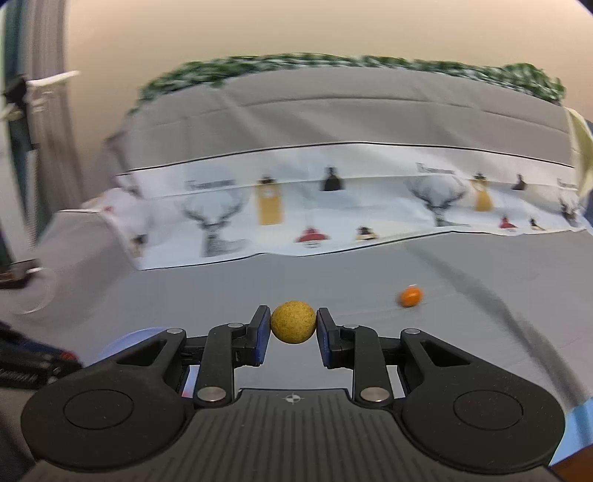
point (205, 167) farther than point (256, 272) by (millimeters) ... 107
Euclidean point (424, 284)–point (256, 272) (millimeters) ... 342
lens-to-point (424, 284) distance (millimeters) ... 494
